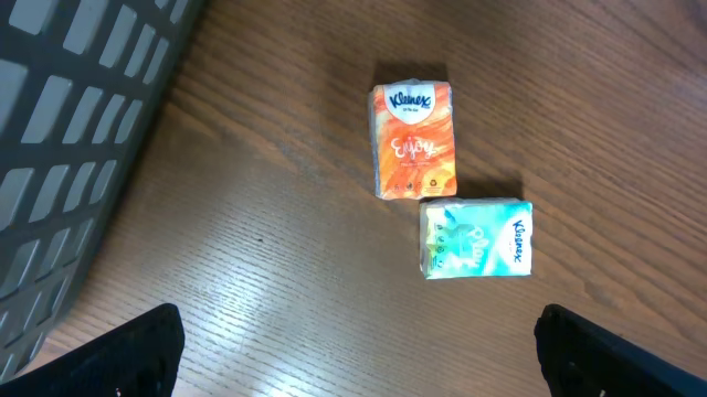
Tell me if the green packet seen at (475, 231) would slide into a 3 cm opening without touching the sides. (yes/no) No.
From this photo, how wide is the orange Kleenex pack seen at (411, 103)? Round it. Around 5 cm.
Tell me the distance from the viewpoint to the orange Kleenex pack seen at (411, 103). Round it. Around 23 cm.
What is the longest measurement of the green packet seen at (475, 231)? Round it. Around 7 cm.
How far away from the viewer does the green packet seen at (475, 231) sit? Round it. Around 24 cm.
